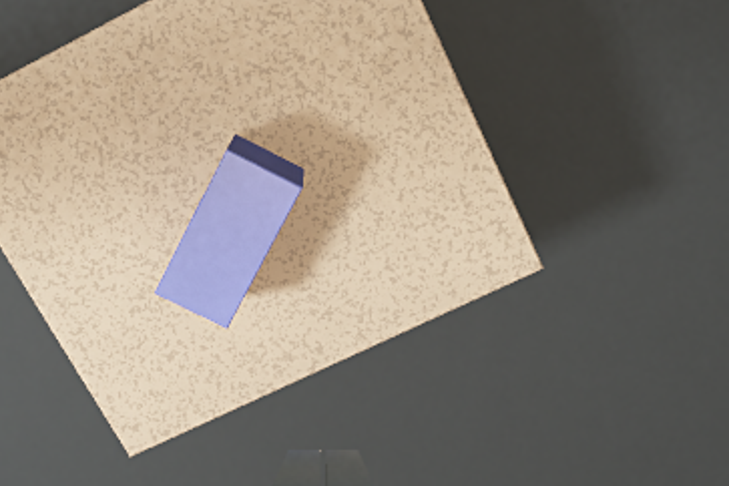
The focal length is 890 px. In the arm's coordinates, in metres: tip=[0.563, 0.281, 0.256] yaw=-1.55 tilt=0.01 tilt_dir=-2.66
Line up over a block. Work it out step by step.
Block: pixel (231, 231)
Where the gripper would land: (322, 185)
Gap right in the image ≈ -0.035 m
Gap up in the image ≈ -0.010 m
Image right, in the arm's axes = (cos(yaw), sin(yaw)) = (cos(-1.55), sin(-1.55)) = (0.021, -1.000)
Image up, in the arm's axes = (-sin(yaw), cos(yaw)) = (1.000, 0.021)
Move = gap right * image right + gap up * image up = -0.035 * (0.021, -1.000) + (-0.010) * (1.000, 0.021) = (-0.011, 0.035) m
Goal = tip + move = (0.563, 0.281) + (-0.011, 0.035) = (0.552, 0.316) m
Distance to move = sqrt((-0.011)^2 + 0.035^2) = 0.037 m
Lined up before the move (within 0.02 m)? 0.037 >= 0.02, so no
